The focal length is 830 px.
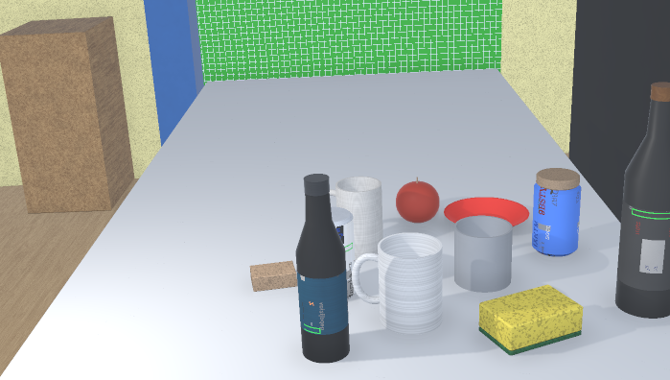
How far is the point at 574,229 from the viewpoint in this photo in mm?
1252

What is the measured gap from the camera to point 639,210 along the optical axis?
1.04 metres

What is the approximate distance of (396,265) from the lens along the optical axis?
1041mm

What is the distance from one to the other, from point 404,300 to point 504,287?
19.6 centimetres

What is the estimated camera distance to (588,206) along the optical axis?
1.45 m

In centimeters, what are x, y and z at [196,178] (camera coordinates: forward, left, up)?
(168.6, 28.5, 2.5)

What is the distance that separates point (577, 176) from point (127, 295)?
0.69 meters

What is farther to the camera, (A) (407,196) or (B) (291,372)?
(A) (407,196)

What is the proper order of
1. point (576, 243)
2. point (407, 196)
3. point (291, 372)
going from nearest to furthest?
point (291, 372) < point (576, 243) < point (407, 196)

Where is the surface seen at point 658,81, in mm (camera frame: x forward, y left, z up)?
(1819, -709, 239)

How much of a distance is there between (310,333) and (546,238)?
442mm

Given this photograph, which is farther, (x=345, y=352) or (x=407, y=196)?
(x=407, y=196)

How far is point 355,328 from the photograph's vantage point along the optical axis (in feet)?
3.58

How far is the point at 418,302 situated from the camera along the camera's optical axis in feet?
3.46

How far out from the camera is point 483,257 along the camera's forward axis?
115.1 centimetres

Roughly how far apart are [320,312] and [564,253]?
0.46 m

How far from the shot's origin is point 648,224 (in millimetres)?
1040

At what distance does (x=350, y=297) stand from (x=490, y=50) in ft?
4.90

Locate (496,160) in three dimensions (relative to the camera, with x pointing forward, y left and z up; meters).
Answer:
(1.700, -0.331, 0.060)

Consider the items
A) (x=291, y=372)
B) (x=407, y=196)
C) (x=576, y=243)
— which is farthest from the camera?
(x=407, y=196)

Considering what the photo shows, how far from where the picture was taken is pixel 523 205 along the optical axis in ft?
4.80

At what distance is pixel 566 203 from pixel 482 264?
0.585ft

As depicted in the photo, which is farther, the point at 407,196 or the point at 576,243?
the point at 407,196
